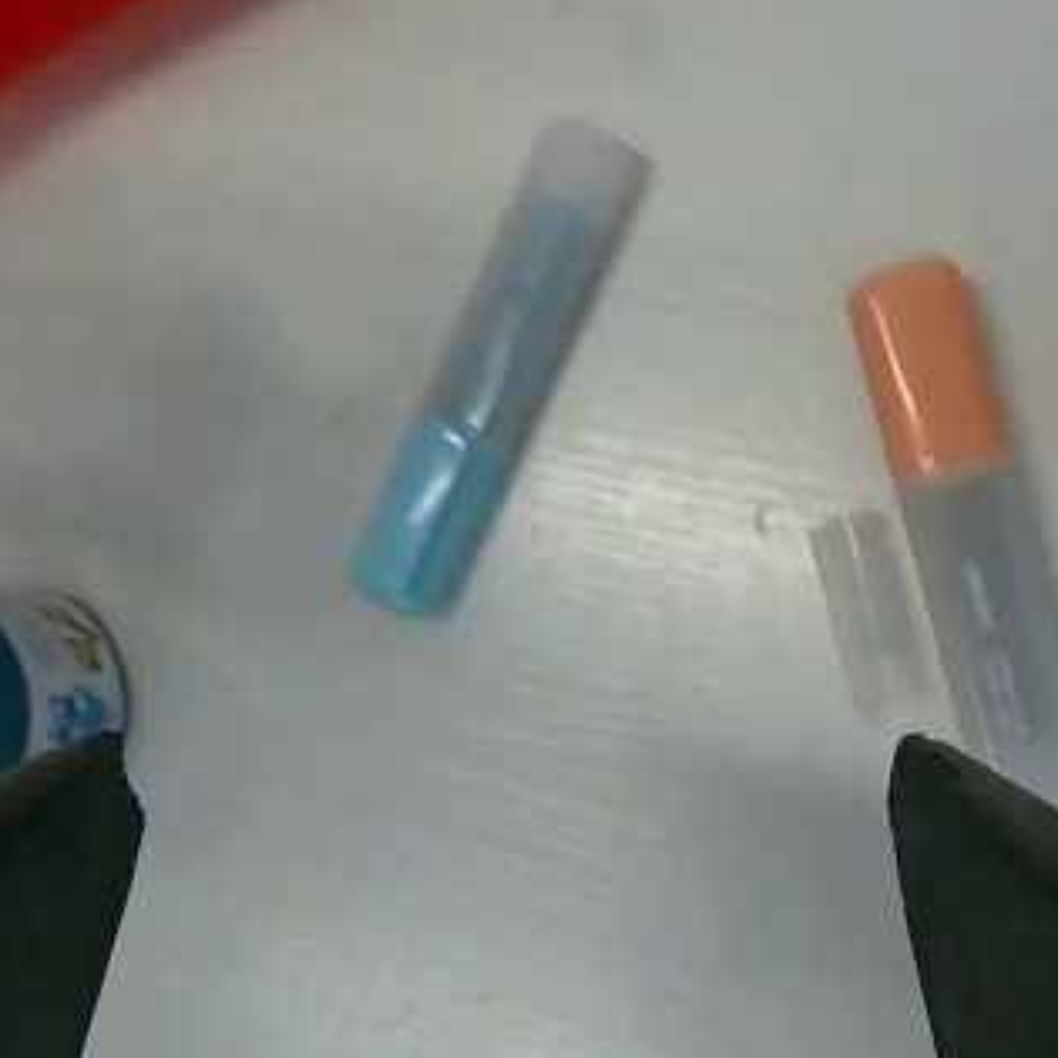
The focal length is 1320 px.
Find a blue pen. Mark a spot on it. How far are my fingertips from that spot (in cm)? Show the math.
Where the fingertips would meet: pixel (507, 771), depth: about 14.9 cm
Blue pen: pixel (555, 240), depth: about 29.4 cm
Forward = object depth - fingertip depth = 29.4 - 14.9 = 14.5 cm
Right of the fingertips: about 0.5 cm
Down from the fingertips: about -10.0 cm
Total distance = sqrt(forward^2 + right^2 + down^2) = sqrt(14.5^2 + 0.5^2 + (-10.0)^2) = 17.6 cm
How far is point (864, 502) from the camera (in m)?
0.283
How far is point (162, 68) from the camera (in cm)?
33.7
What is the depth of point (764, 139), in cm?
29.0
